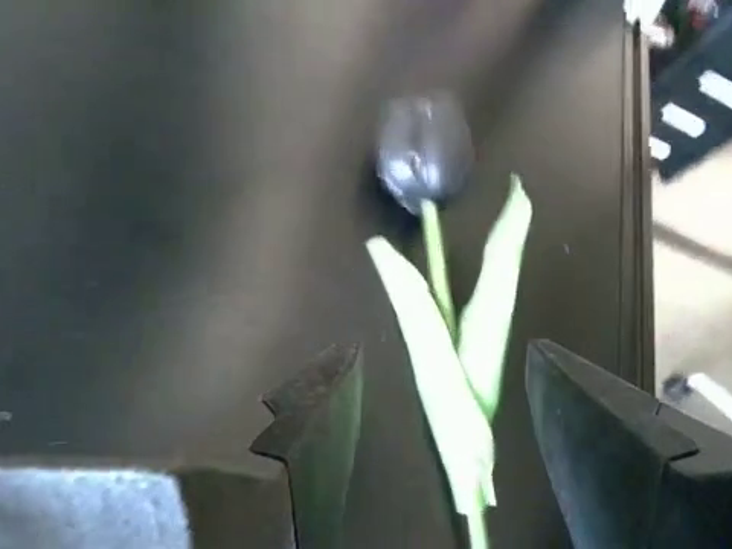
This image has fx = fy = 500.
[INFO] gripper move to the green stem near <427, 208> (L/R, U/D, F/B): left by 0.1 in, up by 0.7 in, forward by 3.2 in
